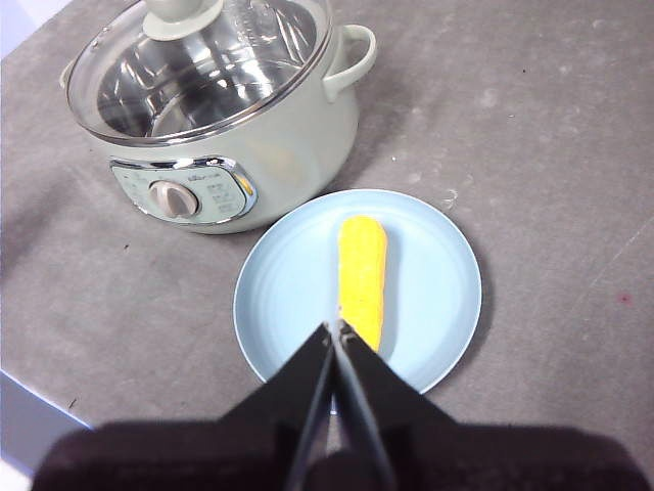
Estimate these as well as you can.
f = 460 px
Depth estimate for the spot at (197, 57), please. (Unit: metres) 0.494 m.
Estimate depth: the spot at (246, 301). (Unit: metres) It's roughly 0.391 m from the lens.
Please tell me the depth of the spot at (568, 16) as seen from the camera. (Unit: metres) It's roughly 0.529 m from the lens.
The spot at (414, 58) is how far from the camera? (Unit: metres) Maybe 0.546 m.
What's the z-distance of the spot at (355, 388) from the camera? (Unit: metres) The spot at (355, 388) sits about 0.092 m away.
Estimate how far the spot at (246, 301) lies from the spot at (321, 136) in the physical scene. (Unit: metres) 0.154 m or so.
